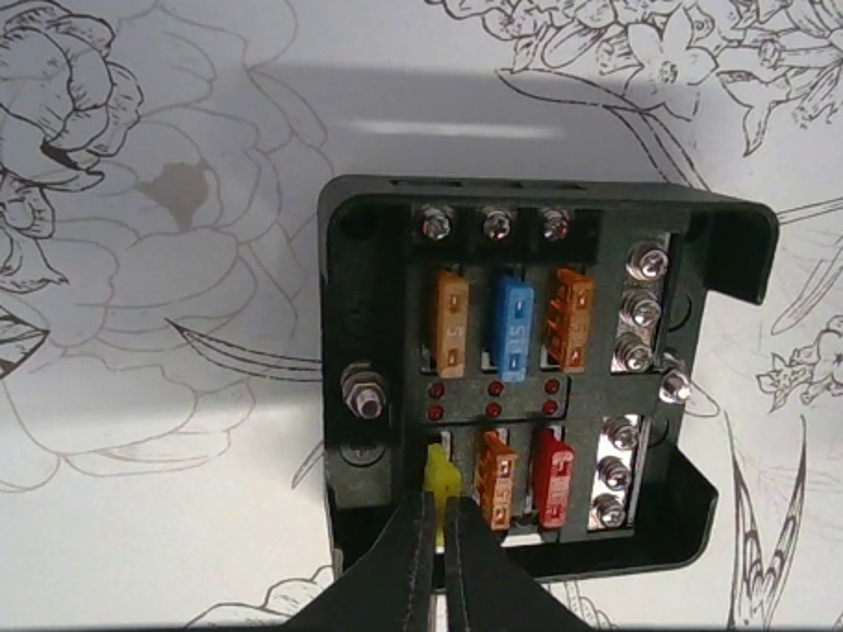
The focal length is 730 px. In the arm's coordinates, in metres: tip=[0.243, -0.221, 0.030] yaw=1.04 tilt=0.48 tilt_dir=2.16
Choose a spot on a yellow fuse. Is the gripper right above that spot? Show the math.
Yellow fuse: at (441, 475)
Where the gripper would land: (413, 494)
Offset right in the picture ≈ 0.005 m
Offset up in the picture ≈ 0.009 m
Picture right, in the arm's axes = (cos(yaw), sin(yaw)) = (cos(1.04), sin(1.04)) = (0.506, 0.862)
Picture up, in the arm's axes = (-sin(yaw), cos(yaw)) = (-0.862, 0.506)
Move = offset right · picture right + offset up · picture up = 0.005 · (0.506, 0.862) + 0.009 · (-0.862, 0.506) = (-0.005, 0.009) m
Target = tip + move = (0.243, -0.221) + (-0.005, 0.009) = (0.238, -0.212) m
Distance to move = √((-0.005)² + 0.009²) = 0.010 m
Lined up (within 0.02 m)? 0.010 < 0.02, so yes
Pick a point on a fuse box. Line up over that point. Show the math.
Fuse box: at (512, 321)
Where the gripper would land: (413, 494)
Offset right in the picture ≈ 0.019 m
Offset up in the picture ≈ 0.038 m
Picture right, in the arm's axes = (cos(yaw), sin(yaw)) = (cos(1.04), sin(1.04)) = (0.506, 0.862)
Picture up, in the arm's axes = (-sin(yaw), cos(yaw)) = (-0.862, 0.506)
Move = offset right · picture right + offset up · picture up = 0.019 · (0.506, 0.862) + 0.038 · (-0.862, 0.506) = (-0.023, 0.036) m
Target = tip + move = (0.243, -0.221) + (-0.023, 0.036) = (0.220, -0.185) m
Distance to move = √((-0.023)² + 0.036²) = 0.043 m
Lined up to begin with (within 0.02 m)? 0.043 ≥ 0.02, so no
